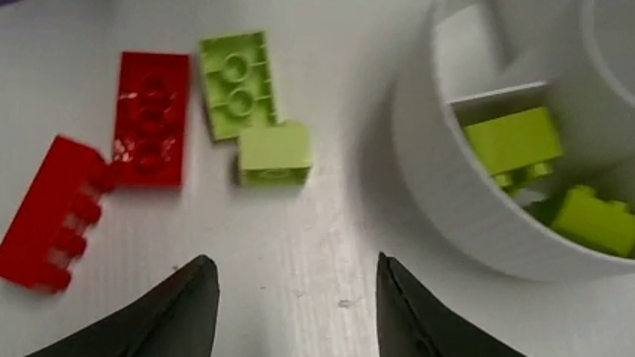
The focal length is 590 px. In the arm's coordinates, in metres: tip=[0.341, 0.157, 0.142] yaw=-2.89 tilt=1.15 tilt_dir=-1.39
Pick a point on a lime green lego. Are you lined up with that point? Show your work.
Lime green lego: pixel (235, 61)
Where the gripper would land if it went straight down: (263, 311)
Gap right in the picture ≈ -0.018 m
Gap up in the picture ≈ 0.113 m
Picture right, in the arm's axes = (cos(yaw), sin(yaw)) = (cos(-2.89), sin(-2.89)) = (-0.969, -0.249)
Picture up, in the arm's axes = (-sin(yaw), cos(yaw)) = (0.249, -0.969)
Move = gap right × picture right + gap up × picture up = -0.018 × (-0.969, -0.249) + 0.113 × (0.249, -0.969) = (0.046, -0.105) m
Target = tip + move = (0.341, 0.157) + (0.046, -0.105) = (0.387, 0.052) m
Length of the move = √(0.046² + (-0.105)²) = 0.115 m
Lined up (within 0.02 m)? 0.115 ≥ 0.02, so no
